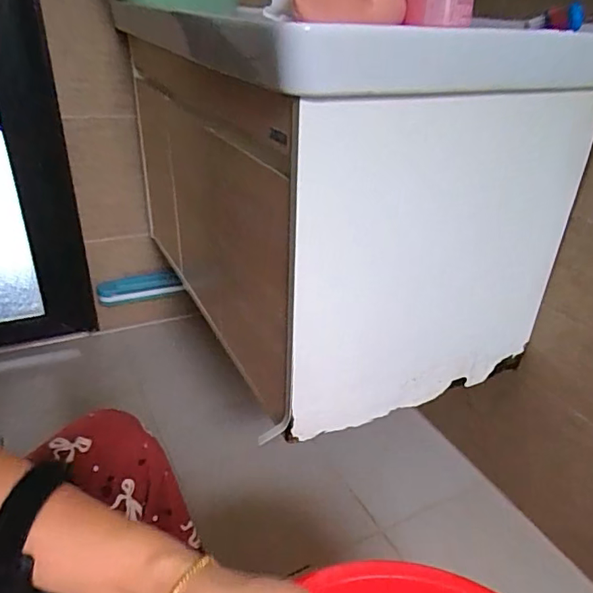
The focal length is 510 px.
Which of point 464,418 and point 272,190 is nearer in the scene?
point 272,190

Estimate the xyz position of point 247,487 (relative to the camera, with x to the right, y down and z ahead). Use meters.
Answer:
(-0.102, 0.402, 1.055)

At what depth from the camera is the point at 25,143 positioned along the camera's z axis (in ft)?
3.931

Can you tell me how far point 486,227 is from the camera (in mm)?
744

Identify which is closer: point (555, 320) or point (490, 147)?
point (490, 147)

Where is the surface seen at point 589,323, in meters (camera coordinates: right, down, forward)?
(0.451, 0.042, 0.759)

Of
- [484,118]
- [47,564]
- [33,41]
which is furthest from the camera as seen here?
[33,41]

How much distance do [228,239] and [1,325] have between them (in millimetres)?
766

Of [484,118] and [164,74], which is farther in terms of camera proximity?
[164,74]

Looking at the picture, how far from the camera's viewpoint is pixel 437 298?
2.542ft

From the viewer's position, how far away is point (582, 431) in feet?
2.632

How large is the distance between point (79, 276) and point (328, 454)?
2.603 feet

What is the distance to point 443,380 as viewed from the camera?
815 mm

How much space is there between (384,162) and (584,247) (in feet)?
1.180

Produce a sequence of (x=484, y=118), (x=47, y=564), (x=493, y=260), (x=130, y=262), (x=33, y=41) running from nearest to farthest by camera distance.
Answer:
1. (x=47, y=564)
2. (x=484, y=118)
3. (x=493, y=260)
4. (x=33, y=41)
5. (x=130, y=262)

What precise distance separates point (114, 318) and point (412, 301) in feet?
3.004

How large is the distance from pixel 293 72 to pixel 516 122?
297 mm

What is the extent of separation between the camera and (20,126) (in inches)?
46.36

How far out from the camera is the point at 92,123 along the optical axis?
123.8 centimetres

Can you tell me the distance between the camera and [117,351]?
1352 millimetres

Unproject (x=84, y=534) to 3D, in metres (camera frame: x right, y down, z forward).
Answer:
(-0.129, 0.146, 0.312)

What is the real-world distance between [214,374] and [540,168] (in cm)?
86.4

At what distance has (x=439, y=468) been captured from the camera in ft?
3.257
